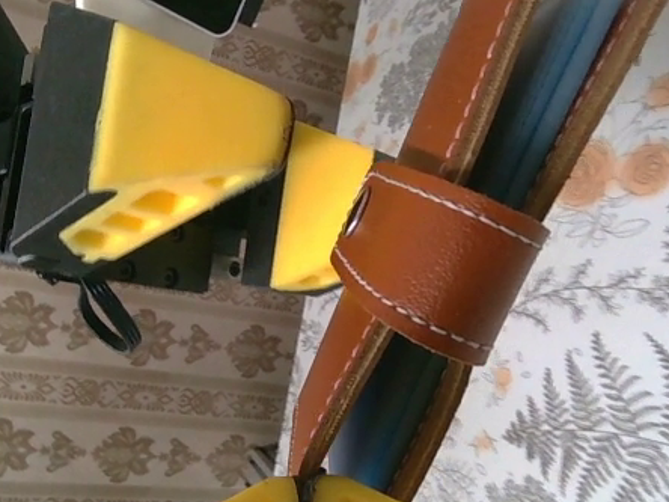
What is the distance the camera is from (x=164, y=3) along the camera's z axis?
19.0 centimetres

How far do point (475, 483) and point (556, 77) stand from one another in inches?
13.39

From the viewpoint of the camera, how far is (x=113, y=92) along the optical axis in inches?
4.57

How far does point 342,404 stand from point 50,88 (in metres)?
0.10

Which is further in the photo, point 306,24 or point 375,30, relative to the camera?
point 306,24

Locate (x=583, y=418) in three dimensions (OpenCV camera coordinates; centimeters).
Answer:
(13.2, 8.9, 31.4)

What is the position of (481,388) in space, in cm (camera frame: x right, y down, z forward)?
(9.6, 9.0, 38.7)

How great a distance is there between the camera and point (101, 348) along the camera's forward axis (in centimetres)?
65.4

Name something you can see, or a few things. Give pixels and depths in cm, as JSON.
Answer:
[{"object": "light blue card", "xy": [564, 88], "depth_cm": 8.7}, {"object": "strap", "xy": [443, 261], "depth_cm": 8.0}]

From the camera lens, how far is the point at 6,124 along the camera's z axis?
0.15 meters

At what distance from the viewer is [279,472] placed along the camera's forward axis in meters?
0.65

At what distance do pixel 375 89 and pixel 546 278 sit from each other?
1.027 feet

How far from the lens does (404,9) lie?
0.58m

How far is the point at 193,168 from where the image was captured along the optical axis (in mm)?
119

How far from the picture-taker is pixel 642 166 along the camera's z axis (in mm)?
314

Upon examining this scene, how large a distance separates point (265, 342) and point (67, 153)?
63.1cm

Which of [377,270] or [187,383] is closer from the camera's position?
[377,270]

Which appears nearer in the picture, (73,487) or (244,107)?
(244,107)
